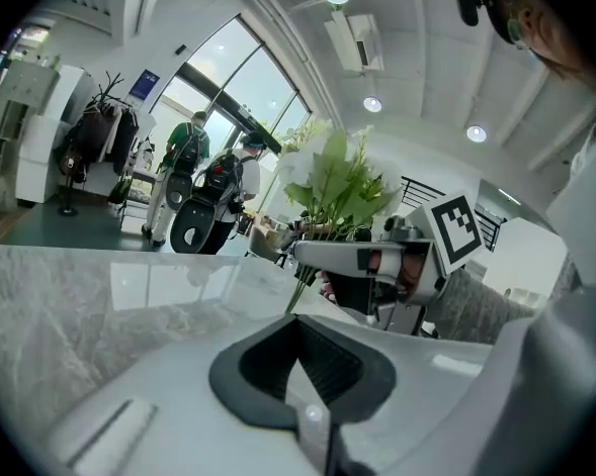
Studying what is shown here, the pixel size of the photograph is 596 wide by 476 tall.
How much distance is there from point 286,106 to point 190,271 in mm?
4974

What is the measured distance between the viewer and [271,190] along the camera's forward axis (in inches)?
180.10

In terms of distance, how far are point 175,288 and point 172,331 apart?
13.9 centimetres

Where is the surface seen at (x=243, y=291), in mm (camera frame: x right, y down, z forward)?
(-181, 179, 475)

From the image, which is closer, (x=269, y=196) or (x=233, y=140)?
(x=233, y=140)

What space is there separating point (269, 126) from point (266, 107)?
1.685 ft

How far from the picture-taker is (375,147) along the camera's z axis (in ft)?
14.249

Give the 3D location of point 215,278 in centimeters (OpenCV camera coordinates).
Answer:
(-27.2, 13.3, 45.6)

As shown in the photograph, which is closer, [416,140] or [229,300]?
[229,300]

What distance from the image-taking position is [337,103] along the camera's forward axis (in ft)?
13.546

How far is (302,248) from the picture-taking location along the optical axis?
15.9 centimetres

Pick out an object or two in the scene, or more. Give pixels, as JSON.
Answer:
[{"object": "flowers", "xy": [335, 181]}]

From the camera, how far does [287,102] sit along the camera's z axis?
138.23 inches

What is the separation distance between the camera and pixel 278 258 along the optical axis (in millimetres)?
1657

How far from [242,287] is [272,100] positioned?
4666 millimetres

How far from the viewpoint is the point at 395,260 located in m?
0.122

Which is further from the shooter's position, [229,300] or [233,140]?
[233,140]

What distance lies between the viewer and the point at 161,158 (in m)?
2.098
